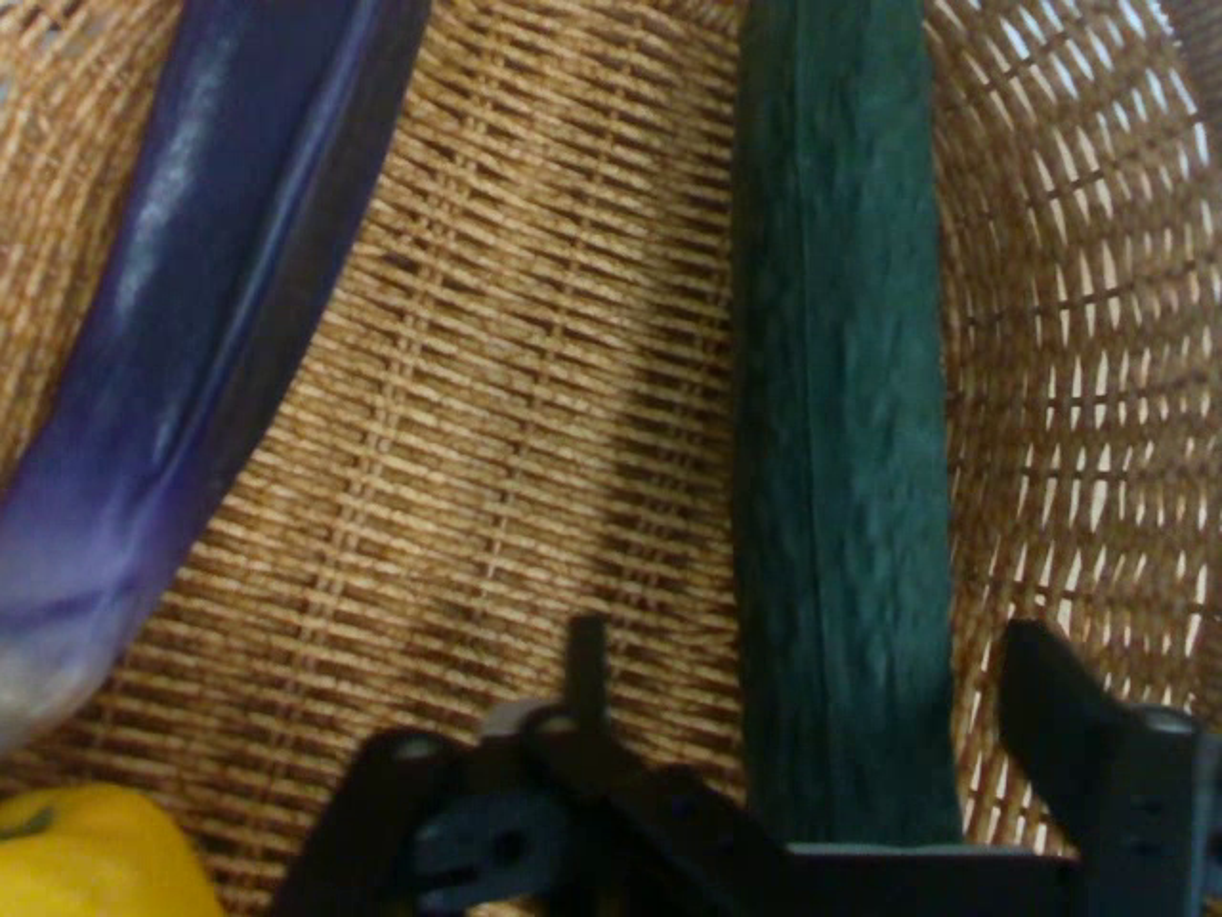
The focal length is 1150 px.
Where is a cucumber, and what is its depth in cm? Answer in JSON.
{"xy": [839, 419], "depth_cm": 19.7}
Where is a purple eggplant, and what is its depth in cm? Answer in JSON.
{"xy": [189, 325], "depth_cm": 20.2}
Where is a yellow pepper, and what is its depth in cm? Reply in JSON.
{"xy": [88, 862], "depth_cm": 16.9}
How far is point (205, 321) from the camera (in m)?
0.203
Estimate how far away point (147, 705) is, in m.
0.224
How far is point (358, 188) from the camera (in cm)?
22.4
